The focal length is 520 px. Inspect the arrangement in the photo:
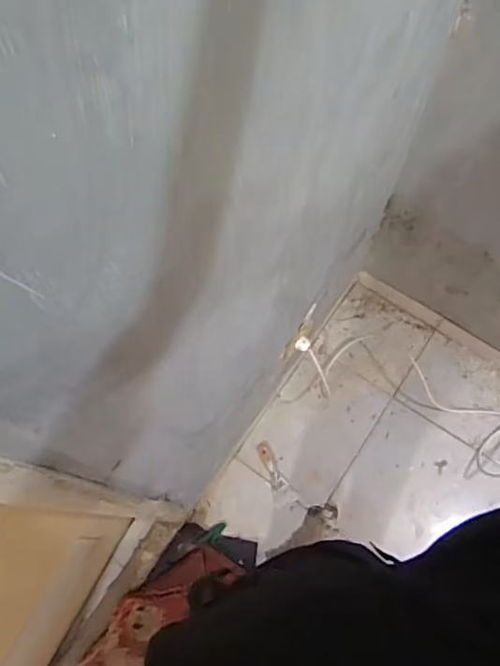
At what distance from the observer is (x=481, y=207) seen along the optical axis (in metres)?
1.119

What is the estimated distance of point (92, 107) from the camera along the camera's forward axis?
0.908 feet

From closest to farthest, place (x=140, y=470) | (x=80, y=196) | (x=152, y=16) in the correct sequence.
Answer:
1. (x=152, y=16)
2. (x=80, y=196)
3. (x=140, y=470)

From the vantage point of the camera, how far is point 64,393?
0.442 meters

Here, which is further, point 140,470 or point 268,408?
point 268,408

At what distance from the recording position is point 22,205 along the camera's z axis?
10.83 inches

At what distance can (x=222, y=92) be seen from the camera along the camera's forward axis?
0.371m

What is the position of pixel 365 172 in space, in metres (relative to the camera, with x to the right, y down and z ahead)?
(0.197, -0.273, 0.891)

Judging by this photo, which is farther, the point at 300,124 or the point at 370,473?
the point at 370,473

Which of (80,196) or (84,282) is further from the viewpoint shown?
(84,282)

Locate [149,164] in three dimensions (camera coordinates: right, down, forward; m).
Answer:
(-0.067, -0.113, 0.349)

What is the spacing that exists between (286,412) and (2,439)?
1179 millimetres

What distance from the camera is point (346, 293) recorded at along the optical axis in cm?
168.2

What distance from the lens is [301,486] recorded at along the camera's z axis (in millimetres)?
1475

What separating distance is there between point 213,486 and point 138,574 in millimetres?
295

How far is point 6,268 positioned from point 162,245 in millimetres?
156

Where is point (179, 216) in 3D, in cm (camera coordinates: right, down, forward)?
(-5.7, -9.5, 42.6)

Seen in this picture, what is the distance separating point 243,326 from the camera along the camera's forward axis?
0.787 metres

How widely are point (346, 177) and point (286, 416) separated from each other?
87.8 centimetres

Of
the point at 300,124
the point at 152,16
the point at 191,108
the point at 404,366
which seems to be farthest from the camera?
the point at 404,366

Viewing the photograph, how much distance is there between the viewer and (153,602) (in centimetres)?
136.2

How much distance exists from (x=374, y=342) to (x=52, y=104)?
4.745 ft

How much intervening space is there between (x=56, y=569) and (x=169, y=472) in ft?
1.160
